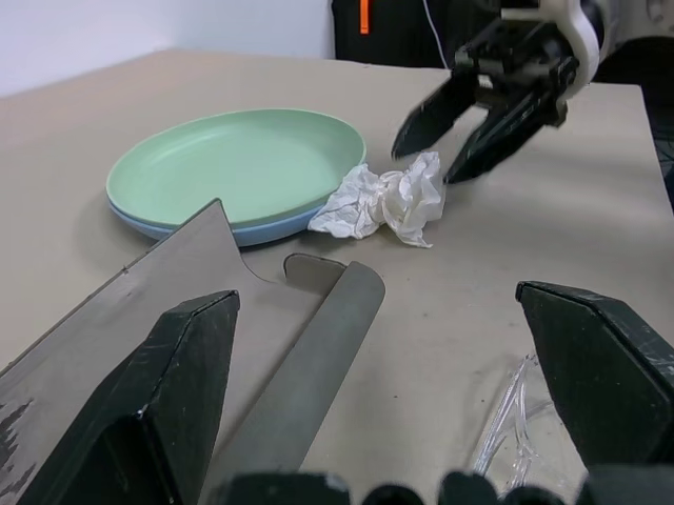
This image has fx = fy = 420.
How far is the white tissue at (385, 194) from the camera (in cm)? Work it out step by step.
Physical span ≈ 6.6 cm
Edges: (337, 189), (444, 201)
Span in the image = √((444 - 337)² + (201 - 189)²) = 108 px
Distance from the camera = focal length · physical span / span in the image = 420 · 6.6 / 108 = 25.7 cm
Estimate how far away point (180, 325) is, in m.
0.075
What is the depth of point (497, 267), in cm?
24.3
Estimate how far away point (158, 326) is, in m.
0.076
